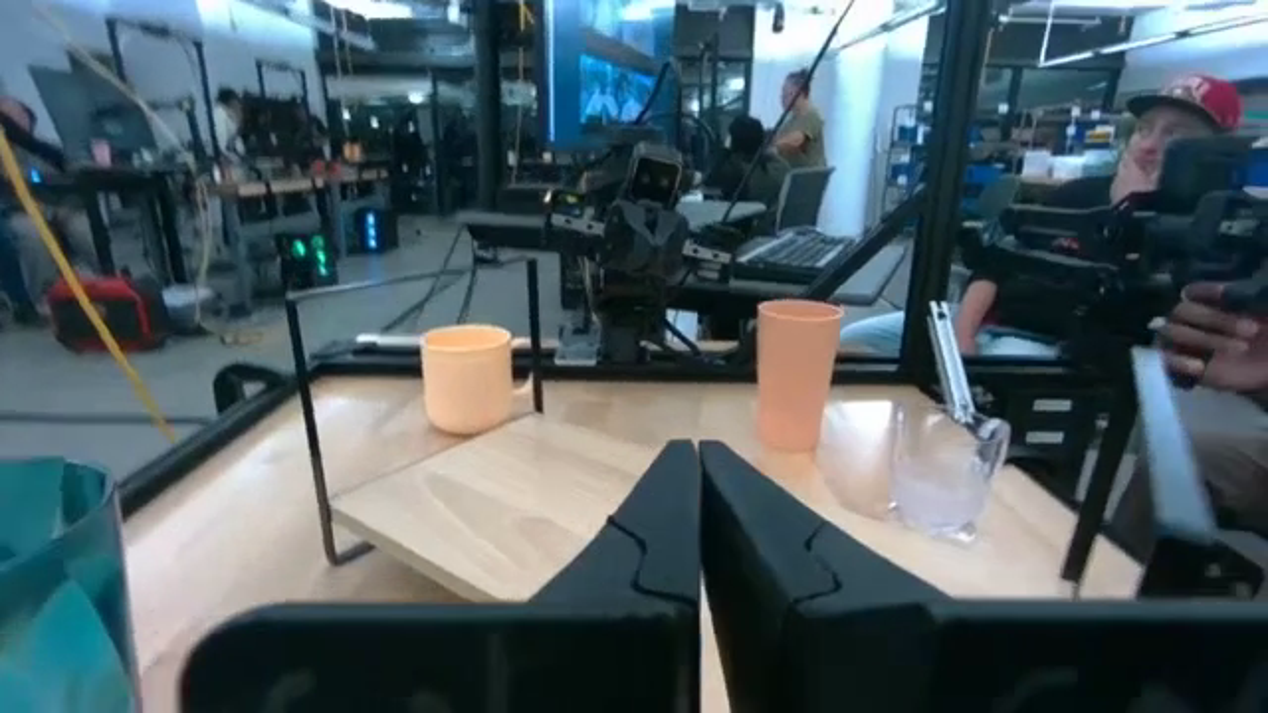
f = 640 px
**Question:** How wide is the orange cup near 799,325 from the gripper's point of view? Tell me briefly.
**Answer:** Approximately 6.4 centimetres.

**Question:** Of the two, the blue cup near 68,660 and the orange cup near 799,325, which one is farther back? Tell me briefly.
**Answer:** It's the orange cup.

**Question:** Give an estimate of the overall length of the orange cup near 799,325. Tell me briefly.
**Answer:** Around 14.1 centimetres, longest side.

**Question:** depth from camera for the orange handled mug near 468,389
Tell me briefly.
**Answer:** Somewhere near 59.0 centimetres.

